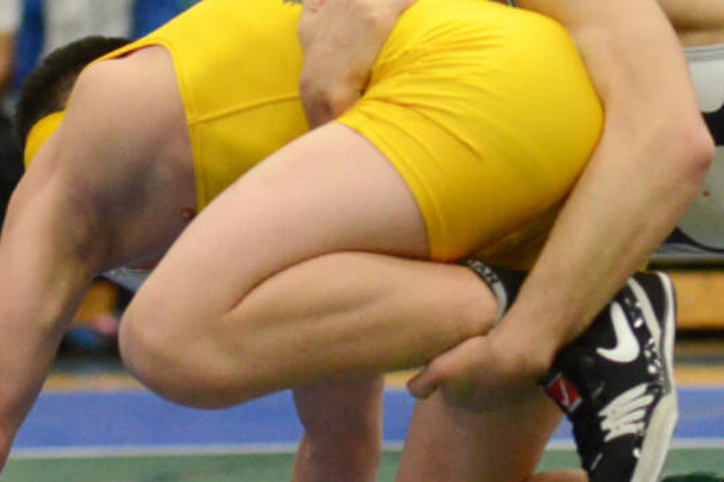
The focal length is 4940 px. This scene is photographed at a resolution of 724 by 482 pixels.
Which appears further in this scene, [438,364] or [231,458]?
[231,458]

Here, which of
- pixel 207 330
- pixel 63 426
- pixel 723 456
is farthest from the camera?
pixel 63 426

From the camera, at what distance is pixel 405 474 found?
5.59 metres

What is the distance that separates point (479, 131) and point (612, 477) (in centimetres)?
38

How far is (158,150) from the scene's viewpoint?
204 inches

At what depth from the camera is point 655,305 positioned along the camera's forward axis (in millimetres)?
5243

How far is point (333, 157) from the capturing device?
4.97 metres

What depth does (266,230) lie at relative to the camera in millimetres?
4907

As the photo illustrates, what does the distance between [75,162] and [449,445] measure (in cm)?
62

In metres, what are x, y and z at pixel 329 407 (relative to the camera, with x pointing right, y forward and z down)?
(-0.04, 5.75, 0.19)

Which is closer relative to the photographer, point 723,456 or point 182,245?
point 182,245

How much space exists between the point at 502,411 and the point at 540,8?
0.45 m

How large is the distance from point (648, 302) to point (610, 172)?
0.26m

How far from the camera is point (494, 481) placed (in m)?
5.48

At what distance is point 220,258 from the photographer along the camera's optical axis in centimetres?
490

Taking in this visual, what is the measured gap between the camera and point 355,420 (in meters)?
5.78

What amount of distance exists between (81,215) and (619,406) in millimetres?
635

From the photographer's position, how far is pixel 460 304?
504 centimetres

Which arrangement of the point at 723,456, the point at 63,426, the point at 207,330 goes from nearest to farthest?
1. the point at 207,330
2. the point at 723,456
3. the point at 63,426

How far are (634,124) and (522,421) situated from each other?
562mm

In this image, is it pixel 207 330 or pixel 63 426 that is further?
pixel 63 426

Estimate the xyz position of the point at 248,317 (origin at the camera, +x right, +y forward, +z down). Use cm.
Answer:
(-11, 491, 8)

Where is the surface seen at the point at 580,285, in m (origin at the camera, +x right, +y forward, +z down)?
(0.22, 4.98, 0.04)
